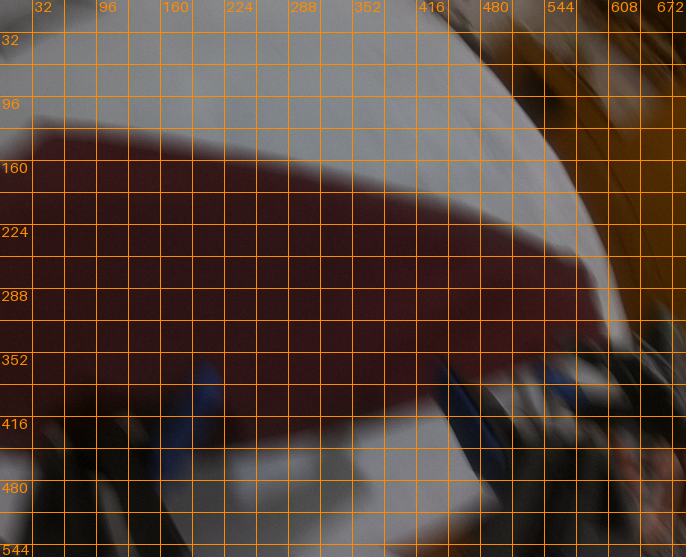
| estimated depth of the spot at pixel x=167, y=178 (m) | 0.157 |
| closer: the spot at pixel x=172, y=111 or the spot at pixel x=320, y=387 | spot at pixel x=320, y=387 |
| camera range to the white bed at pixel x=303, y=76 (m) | 0.286 |
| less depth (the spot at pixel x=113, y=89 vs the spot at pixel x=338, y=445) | spot at pixel x=338, y=445 |
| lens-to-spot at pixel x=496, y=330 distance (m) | 0.227 |
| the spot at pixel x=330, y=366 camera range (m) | 0.160 |
